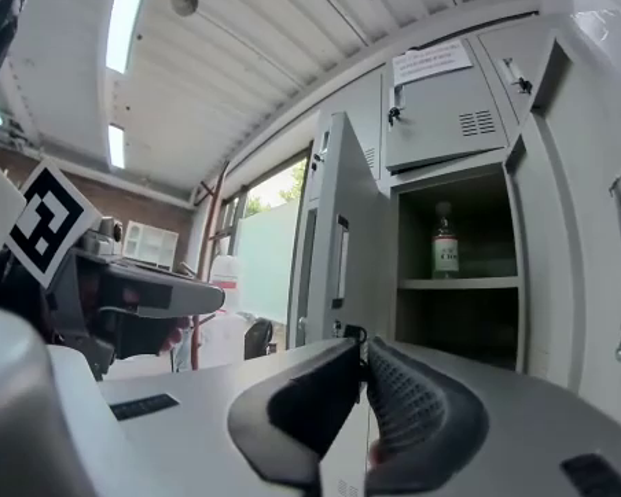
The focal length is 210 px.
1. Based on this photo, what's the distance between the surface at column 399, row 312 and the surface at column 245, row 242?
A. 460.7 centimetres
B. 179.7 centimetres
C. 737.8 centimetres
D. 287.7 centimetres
D.
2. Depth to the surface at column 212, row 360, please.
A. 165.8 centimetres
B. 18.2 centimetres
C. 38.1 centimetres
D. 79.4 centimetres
A.
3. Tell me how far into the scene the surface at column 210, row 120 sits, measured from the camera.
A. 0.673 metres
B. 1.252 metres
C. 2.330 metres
C.
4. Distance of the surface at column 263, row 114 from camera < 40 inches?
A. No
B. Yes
A.
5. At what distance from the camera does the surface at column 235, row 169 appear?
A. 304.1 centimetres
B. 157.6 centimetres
A.
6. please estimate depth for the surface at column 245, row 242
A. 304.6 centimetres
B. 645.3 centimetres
A.
